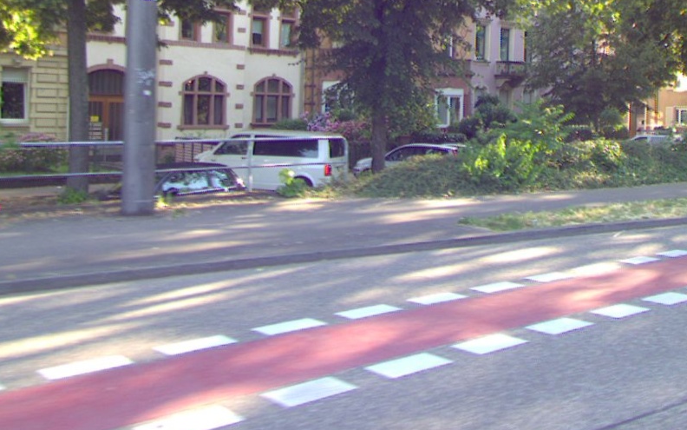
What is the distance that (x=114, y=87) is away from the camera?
35169mm

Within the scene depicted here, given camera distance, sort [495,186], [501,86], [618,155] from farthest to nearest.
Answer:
[501,86], [618,155], [495,186]

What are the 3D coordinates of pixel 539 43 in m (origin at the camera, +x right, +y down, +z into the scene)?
(8.25, -6.87, 35.53)

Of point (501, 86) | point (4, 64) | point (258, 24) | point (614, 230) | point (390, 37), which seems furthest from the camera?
point (501, 86)

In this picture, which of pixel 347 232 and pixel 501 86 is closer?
pixel 347 232

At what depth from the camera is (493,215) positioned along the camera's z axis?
11.3 meters

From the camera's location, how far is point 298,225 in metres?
10.4

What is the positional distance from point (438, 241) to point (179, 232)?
2903 millimetres

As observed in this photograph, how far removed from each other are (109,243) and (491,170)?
7537 millimetres

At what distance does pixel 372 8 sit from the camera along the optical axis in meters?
26.9

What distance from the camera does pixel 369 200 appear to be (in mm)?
13016

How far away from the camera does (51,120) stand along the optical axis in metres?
33.5

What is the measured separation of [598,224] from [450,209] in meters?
1.95

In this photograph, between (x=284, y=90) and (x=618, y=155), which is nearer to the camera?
(x=618, y=155)

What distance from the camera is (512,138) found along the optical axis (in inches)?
641

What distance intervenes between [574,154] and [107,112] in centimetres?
2344

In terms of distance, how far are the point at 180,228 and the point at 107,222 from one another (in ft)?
2.97

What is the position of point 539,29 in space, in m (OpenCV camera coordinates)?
(8.17, -7.34, 35.06)

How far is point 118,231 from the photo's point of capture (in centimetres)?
966

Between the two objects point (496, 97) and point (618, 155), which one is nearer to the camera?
point (618, 155)

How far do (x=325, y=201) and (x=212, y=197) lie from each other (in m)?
1.67

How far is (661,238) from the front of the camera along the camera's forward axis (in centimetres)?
1035

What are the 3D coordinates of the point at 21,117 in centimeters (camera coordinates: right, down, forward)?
(-1236, -360, 3297)
